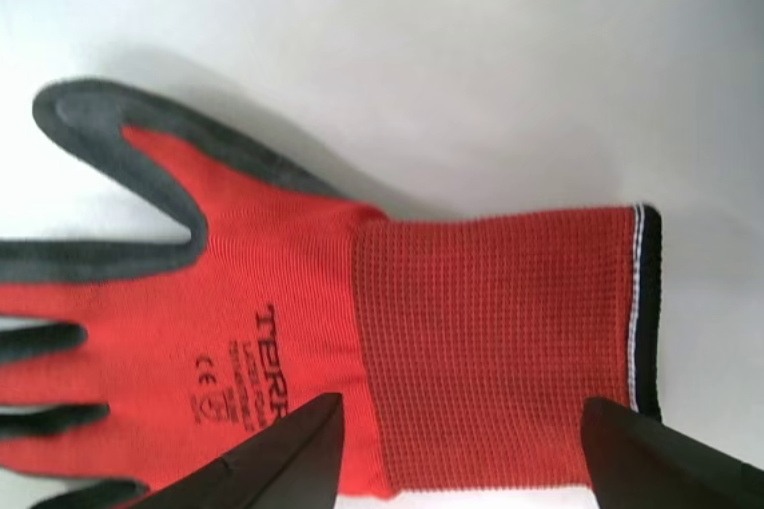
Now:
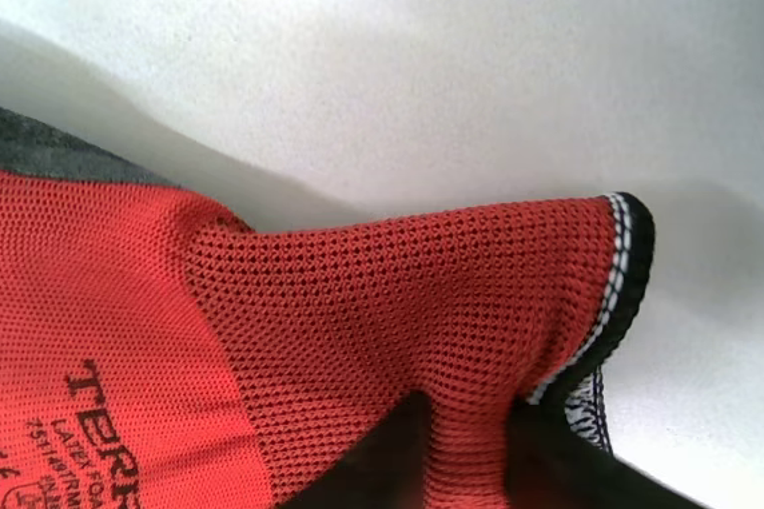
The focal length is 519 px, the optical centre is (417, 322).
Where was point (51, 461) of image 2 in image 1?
[236, 375]
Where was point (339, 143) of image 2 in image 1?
[476, 191]
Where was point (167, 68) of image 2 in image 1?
[373, 129]
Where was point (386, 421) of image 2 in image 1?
on the gripper
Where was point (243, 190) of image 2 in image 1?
[405, 212]
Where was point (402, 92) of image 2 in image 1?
[524, 164]
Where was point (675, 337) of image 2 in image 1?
[689, 354]
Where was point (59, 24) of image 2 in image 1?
[312, 95]
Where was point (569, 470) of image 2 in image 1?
on the gripper
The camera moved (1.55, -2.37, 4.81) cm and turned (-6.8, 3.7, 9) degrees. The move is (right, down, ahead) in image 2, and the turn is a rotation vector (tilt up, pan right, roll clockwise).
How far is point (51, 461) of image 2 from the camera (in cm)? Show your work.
Same point in image 1: (236, 375)
Lens distortion: small
With the camera's turn undone = (236, 375) rotated by (6.8, -3.7, -9) degrees = (205, 345)
Disparity in x = 205 − 51 = 154 px
Pixels from centre = 205 − 417 = -212 px
Depth = (focal length × move right − pixels from centre × move ahead) ÷ disparity = (519 × 1.55 − (-212) × 4.81) ÷ 154 = (804.45 − (-1019.72)) ÷ 154 = 1824.17 ÷ 154 = 11.8 cm
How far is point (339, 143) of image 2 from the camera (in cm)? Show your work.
Same point in image 1: (476, 191)
Lens distortion: small
With the camera's turn undone = (476, 191) rotated by (6.8, -3.7, -9) degrees = (417, 119)
Disparity in x = 417 − 339 = 78 px
Pixels from centre = 417 − 417 = 0 px
Depth = (focal length × move right − pixels from centre × move ahead) ÷ disparity = (519 × 1.55 − 0 × 4.81) ÷ 78 = (804.45 − 0) ÷ 78 = 804.45 ÷ 78 = 10.3 cm
